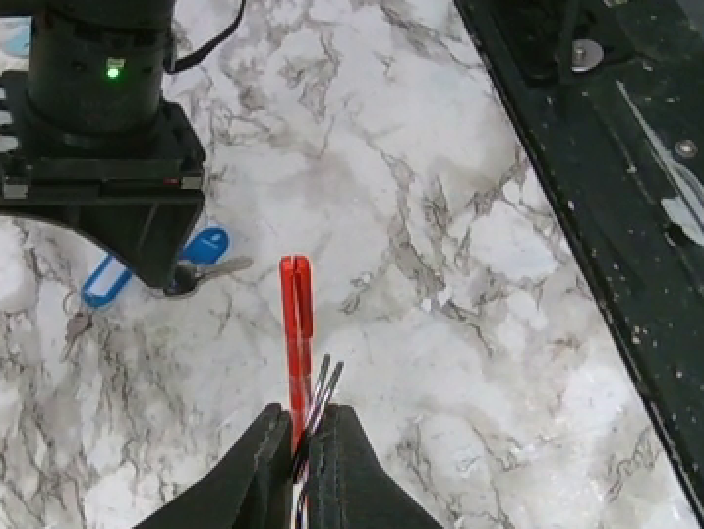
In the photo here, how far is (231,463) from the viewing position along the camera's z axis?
0.108 metres

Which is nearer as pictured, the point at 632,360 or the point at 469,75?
the point at 632,360

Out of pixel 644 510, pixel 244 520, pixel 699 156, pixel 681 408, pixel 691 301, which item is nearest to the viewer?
pixel 244 520

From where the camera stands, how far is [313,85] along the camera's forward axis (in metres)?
0.532

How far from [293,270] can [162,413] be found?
0.233 metres

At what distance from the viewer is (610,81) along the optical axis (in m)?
0.488

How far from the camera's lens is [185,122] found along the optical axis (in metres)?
0.387

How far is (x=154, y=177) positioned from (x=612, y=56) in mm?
307

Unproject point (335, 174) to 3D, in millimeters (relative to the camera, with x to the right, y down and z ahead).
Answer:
(-10, -55, 478)

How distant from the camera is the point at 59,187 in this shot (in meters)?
0.341

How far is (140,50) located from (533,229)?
0.745 feet

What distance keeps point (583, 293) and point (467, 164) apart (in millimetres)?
112

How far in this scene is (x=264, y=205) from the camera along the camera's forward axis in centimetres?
47.1

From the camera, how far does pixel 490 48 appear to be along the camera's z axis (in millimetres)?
527

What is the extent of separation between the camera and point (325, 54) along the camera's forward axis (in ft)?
1.801

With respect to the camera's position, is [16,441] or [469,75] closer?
[16,441]

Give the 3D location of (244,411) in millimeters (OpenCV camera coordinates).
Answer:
(-54, 75, 386)

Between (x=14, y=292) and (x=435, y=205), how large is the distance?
0.838 ft

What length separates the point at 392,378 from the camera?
0.386 metres

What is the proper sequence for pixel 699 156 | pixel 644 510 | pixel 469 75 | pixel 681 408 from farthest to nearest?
pixel 469 75, pixel 699 156, pixel 681 408, pixel 644 510

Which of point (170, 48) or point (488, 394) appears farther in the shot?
point (488, 394)

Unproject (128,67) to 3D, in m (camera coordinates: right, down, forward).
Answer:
(-0.092, -0.080, 0.322)

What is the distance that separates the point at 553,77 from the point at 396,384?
234 millimetres
